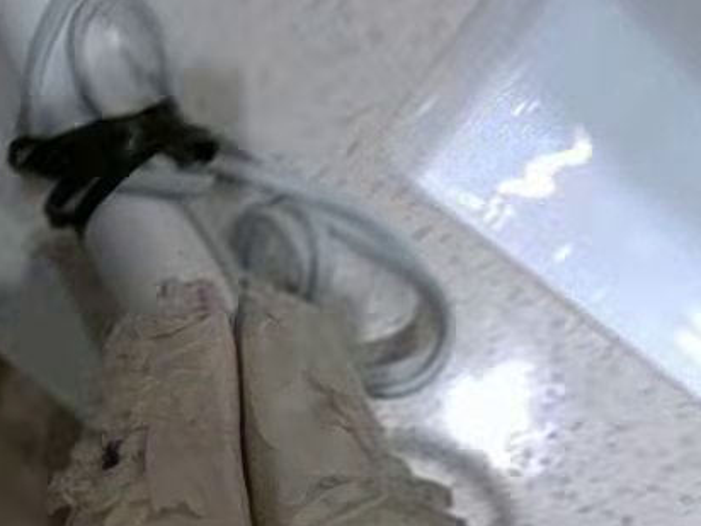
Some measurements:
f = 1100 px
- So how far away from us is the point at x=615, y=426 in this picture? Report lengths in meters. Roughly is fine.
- Its depth is about 0.38 m.
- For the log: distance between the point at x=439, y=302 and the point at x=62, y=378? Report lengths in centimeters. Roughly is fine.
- Best guess: 13 cm.
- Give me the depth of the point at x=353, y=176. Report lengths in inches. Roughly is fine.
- I'd say 15 in.
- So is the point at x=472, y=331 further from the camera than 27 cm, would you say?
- Yes.
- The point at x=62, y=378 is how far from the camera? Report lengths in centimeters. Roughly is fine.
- Maybe 38 cm.
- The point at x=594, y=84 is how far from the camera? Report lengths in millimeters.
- Approximately 391 mm.
